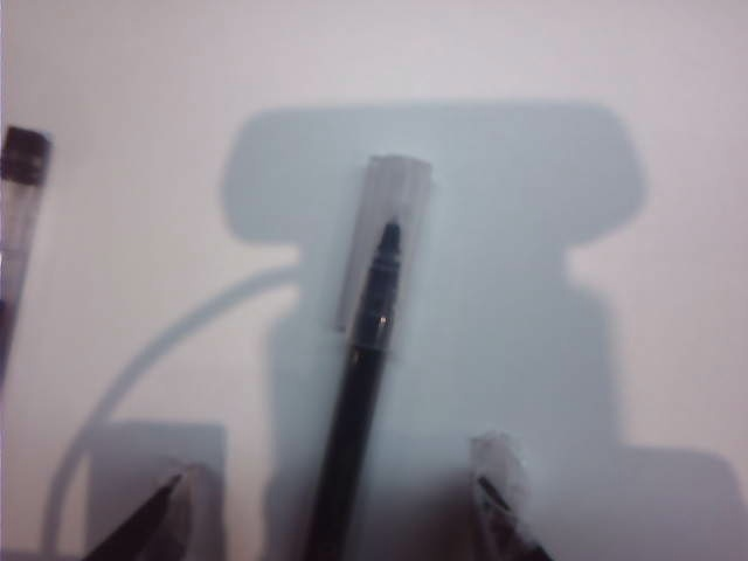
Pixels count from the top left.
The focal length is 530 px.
how should u move the fingers to reach the pen near (x=372, y=327) (side, height, depth)
Answer in m. Just the number. Positive means right and down and forward. (0.007, -0.018, 0.023)
